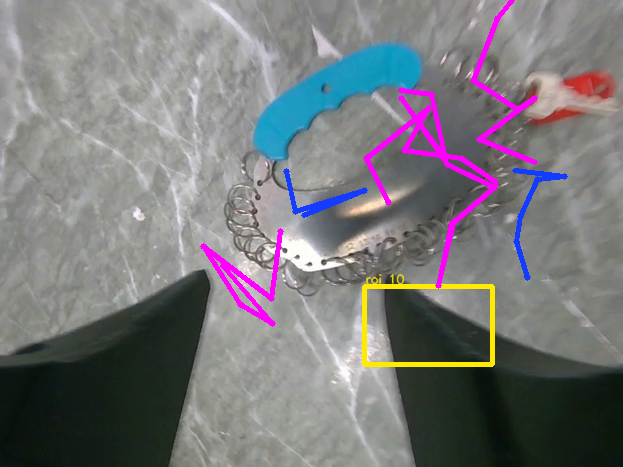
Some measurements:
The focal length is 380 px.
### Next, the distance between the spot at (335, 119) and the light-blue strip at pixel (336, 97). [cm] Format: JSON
{"estimate_cm": 1.3}

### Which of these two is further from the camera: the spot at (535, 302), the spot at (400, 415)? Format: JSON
{"estimate": "spot at (535, 302)"}

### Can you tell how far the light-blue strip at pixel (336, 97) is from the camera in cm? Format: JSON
{"estimate_cm": 24.5}

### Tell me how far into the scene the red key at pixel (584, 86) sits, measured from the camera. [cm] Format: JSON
{"estimate_cm": 22.3}

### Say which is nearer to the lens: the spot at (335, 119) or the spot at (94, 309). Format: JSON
{"estimate": "spot at (335, 119)"}

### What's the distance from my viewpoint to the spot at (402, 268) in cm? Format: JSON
{"estimate_cm": 25.7}

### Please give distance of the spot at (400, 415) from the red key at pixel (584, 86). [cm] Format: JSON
{"estimate_cm": 23.4}

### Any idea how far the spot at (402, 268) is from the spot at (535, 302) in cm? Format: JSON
{"estimate_cm": 8.8}

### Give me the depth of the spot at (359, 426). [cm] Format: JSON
{"estimate_cm": 27.9}

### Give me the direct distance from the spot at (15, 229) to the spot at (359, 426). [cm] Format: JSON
{"estimate_cm": 31.0}

